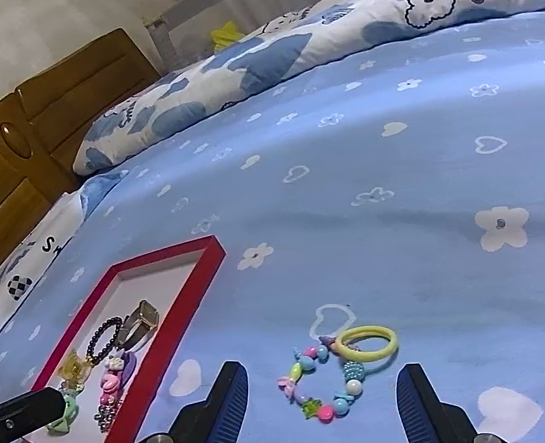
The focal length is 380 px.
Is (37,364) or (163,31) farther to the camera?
(163,31)

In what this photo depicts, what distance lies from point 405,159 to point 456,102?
14.3cm

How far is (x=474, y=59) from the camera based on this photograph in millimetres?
543

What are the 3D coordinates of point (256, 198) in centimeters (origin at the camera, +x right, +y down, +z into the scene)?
(-2.2, -3.1, 50.7)

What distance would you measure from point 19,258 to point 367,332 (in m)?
1.175

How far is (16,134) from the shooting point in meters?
1.257

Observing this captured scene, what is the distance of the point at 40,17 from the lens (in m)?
1.426

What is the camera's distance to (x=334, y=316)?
271 mm

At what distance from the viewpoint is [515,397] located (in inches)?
5.83

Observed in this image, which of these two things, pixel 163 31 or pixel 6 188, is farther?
pixel 163 31

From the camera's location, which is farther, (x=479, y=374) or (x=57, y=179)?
(x=57, y=179)

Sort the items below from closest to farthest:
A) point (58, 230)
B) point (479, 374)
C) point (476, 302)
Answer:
point (479, 374)
point (476, 302)
point (58, 230)

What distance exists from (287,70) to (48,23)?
1.404 meters

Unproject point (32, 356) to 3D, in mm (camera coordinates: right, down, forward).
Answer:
(-423, 211, 528)

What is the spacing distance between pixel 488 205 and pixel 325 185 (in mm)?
201

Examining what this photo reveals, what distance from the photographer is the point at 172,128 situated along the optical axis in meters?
1.197

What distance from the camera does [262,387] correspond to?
248 millimetres

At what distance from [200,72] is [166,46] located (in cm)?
85.0

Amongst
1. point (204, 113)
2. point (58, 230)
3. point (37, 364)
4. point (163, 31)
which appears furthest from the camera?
point (163, 31)

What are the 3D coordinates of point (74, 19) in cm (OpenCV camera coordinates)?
(-106.0, -108.5, 158.8)

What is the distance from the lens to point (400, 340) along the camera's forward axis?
8.75 inches

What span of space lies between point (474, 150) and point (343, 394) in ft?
0.930

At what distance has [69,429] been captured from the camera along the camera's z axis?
31.7cm
